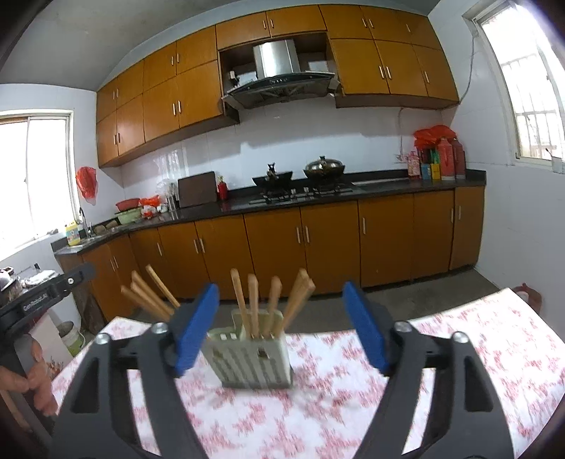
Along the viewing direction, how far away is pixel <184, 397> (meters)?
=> ~0.279 m
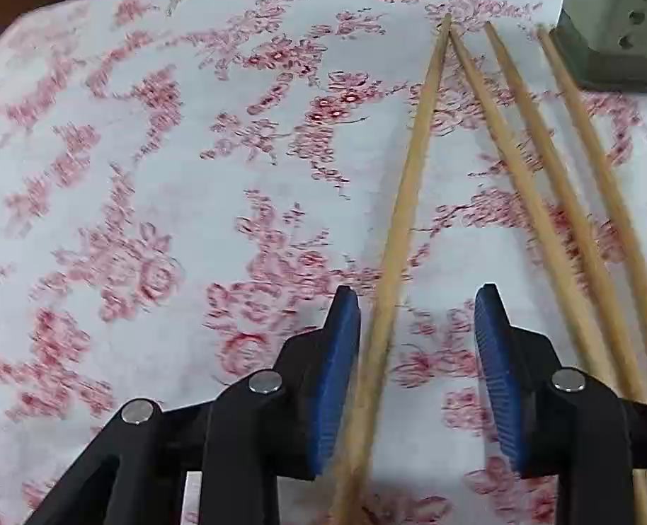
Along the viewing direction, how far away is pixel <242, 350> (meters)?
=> ~0.132 m
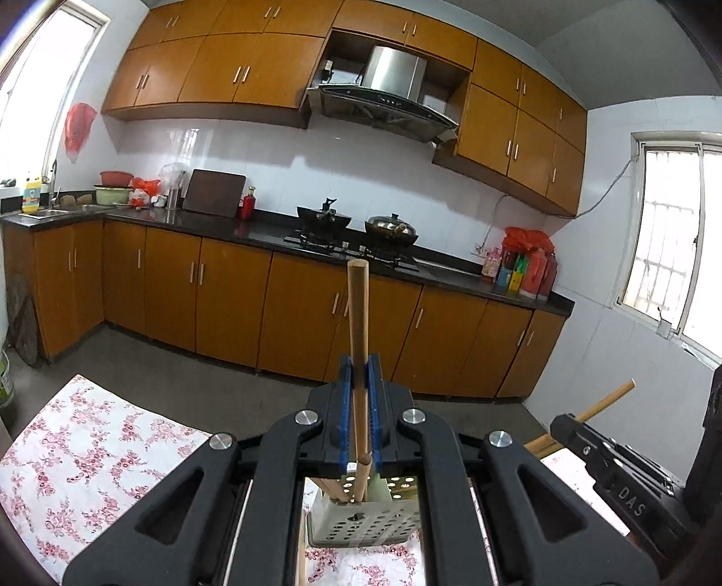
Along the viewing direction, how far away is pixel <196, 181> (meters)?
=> ~1.542 m
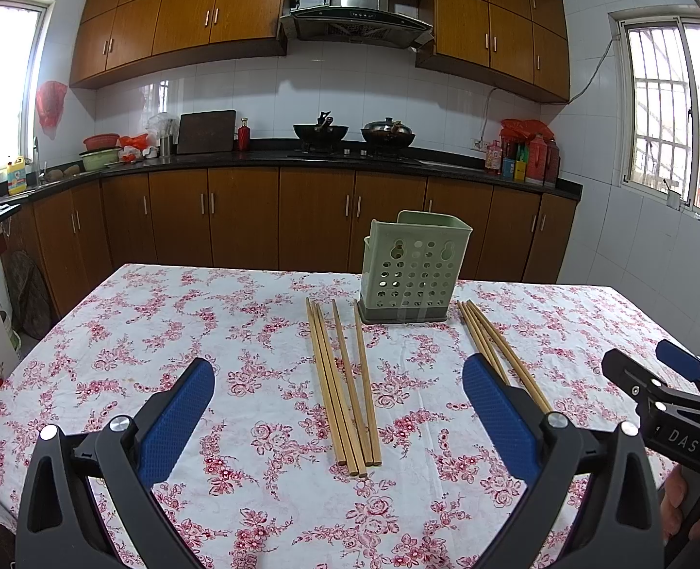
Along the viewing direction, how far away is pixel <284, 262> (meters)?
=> ~1.595 m
